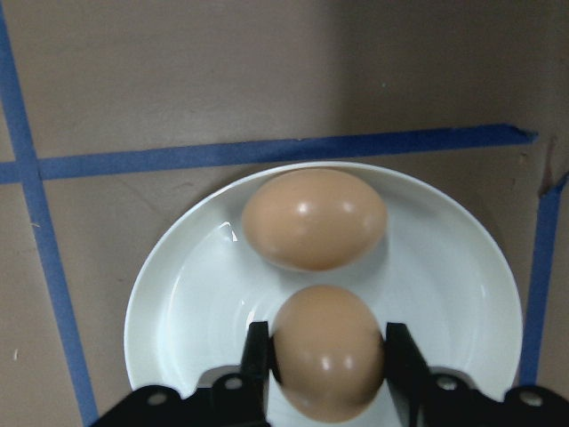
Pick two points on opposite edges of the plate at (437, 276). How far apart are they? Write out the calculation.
True size ≈ 17.1 cm
Edge pixels: (136, 278), (514, 281)
Size in pixels = √((514 - 136)² + (281 - 278)²) = 378 px
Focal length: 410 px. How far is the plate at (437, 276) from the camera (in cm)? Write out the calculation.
Distance from the camera = focal length × true size / size in pixels = 410 × 17.1 / 378 = 18.5 cm
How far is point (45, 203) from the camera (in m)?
0.192
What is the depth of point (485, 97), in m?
0.179
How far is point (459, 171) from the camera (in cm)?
18.8
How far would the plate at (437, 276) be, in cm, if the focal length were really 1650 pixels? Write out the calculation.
Distance from the camera = focal length × true size / size in pixels = 1650 × 17.1 / 378 = 74.6 cm
